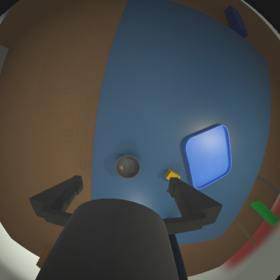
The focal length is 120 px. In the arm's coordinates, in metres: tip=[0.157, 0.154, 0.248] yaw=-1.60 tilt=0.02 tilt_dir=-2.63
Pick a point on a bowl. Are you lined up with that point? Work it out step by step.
Bowl: pixel (127, 167)
Where the gripper would land: (130, 140)
Gap right in the image ≈ -0.011 m
Gap up in the image ≈ -0.104 m
Image right, in the arm's axes = (cos(yaw), sin(yaw)) = (cos(-1.60), sin(-1.60)) = (-0.029, -1.000)
Image up, in the arm's axes = (-sin(yaw), cos(yaw)) = (1.000, -0.029)
Move = gap right · image right + gap up · image up = -0.011 · (-0.029, -1.000) + (-0.104) · (1.000, -0.029) = (-0.104, 0.014) m
Target = tip + move = (0.157, 0.154) + (-0.104, 0.014) = (0.053, 0.168) m
Length of the move = √((-0.104)² + 0.014²) = 0.105 m
Lined up (within 0.02 m)? 0.105 ≥ 0.02, so no
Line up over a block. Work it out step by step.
Block: pixel (171, 174)
Where the gripper would land: (130, 140)
Gap right in the image ≈ 0.161 m
Gap up in the image ≈ -0.128 m
Image right, in the arm's axes = (cos(yaw), sin(yaw)) = (cos(-1.60), sin(-1.60)) = (-0.029, -1.000)
Image up, in the arm's axes = (-sin(yaw), cos(yaw)) = (1.000, -0.029)
Move = gap right · image right + gap up · image up = 0.161 · (-0.029, -1.000) + (-0.128) · (1.000, -0.029) = (-0.133, -0.157) m
Target = tip + move = (0.157, 0.154) + (-0.133, -0.157) = (0.024, -0.003) m
Length of the move = √((-0.133)² + (-0.157)²) = 0.206 m
Lined up before moving (within 0.02 m)? 0.206 ≥ 0.02, so no
